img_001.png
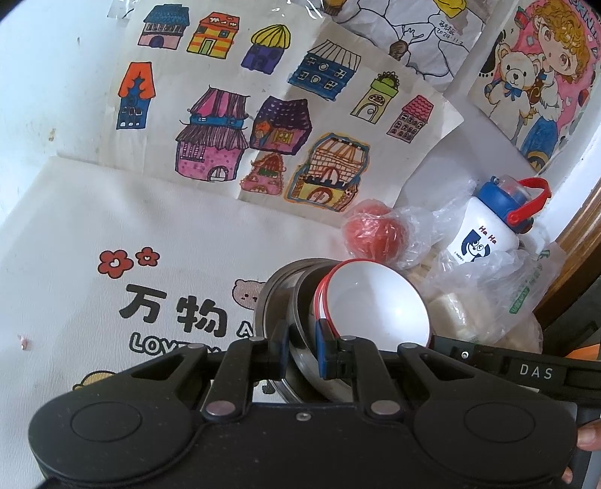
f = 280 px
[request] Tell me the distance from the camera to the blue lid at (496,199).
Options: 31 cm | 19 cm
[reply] 31 cm
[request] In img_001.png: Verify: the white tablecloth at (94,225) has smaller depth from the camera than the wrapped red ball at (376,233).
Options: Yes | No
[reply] Yes
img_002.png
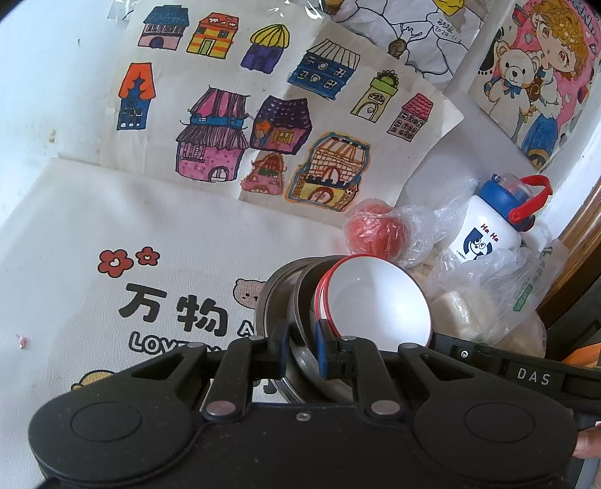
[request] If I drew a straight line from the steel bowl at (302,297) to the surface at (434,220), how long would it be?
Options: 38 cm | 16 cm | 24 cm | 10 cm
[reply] 24 cm
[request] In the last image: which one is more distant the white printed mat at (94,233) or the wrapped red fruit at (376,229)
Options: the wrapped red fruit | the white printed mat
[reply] the wrapped red fruit
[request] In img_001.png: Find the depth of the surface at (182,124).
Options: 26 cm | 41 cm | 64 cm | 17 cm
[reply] 26 cm
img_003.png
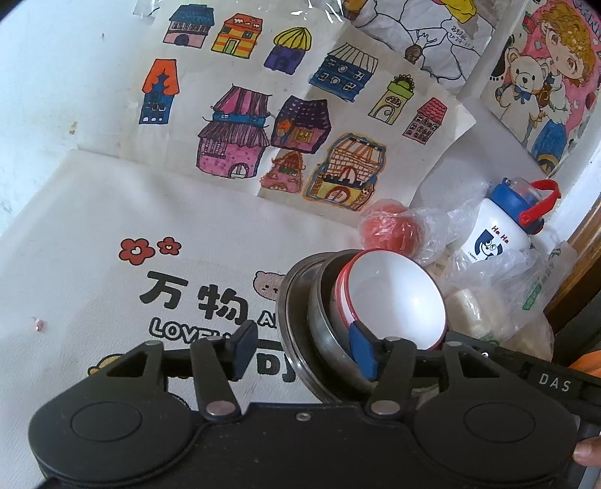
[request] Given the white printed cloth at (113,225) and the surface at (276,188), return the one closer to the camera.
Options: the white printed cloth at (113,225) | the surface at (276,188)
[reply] the white printed cloth at (113,225)
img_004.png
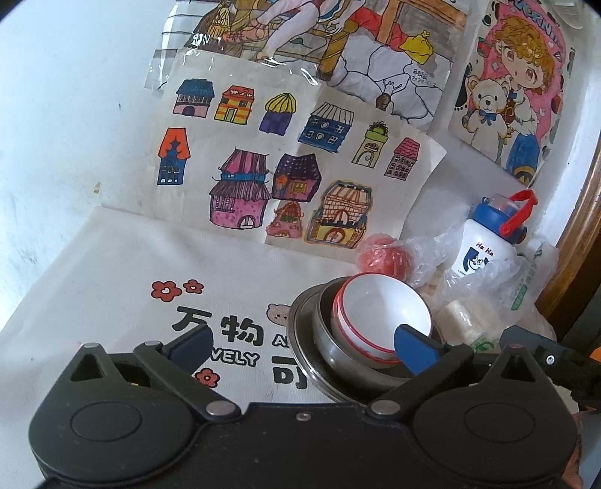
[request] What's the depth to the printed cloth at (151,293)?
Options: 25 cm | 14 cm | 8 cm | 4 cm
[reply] 25 cm
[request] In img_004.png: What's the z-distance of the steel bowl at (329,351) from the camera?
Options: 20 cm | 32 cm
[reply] 20 cm
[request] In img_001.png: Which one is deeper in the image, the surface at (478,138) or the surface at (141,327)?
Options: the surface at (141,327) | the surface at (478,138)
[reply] the surface at (478,138)
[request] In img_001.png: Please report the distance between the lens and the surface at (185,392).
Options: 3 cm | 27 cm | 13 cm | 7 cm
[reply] 7 cm
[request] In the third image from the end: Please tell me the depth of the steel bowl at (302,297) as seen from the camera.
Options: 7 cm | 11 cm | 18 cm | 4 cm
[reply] 18 cm
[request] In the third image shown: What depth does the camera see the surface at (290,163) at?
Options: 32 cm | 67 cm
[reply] 32 cm
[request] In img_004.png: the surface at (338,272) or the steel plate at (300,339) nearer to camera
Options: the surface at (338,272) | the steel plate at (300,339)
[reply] the steel plate at (300,339)
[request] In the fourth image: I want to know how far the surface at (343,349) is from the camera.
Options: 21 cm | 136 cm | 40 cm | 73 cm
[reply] 21 cm
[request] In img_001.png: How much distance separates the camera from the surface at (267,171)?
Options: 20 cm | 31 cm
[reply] 31 cm
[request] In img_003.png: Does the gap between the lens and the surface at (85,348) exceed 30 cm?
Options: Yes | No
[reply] No
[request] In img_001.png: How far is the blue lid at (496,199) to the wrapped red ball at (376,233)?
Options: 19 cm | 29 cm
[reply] 19 cm
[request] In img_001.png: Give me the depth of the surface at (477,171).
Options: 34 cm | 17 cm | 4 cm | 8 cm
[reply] 34 cm
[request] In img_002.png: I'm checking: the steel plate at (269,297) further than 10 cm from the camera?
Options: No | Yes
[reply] Yes
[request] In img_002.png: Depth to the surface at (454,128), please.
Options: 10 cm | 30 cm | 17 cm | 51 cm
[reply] 30 cm
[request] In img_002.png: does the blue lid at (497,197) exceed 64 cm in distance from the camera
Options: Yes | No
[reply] No
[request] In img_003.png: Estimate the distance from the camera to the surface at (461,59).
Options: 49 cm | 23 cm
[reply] 23 cm
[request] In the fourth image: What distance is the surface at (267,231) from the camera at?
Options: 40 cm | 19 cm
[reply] 40 cm
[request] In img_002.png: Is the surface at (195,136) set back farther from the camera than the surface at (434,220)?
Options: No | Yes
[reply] No
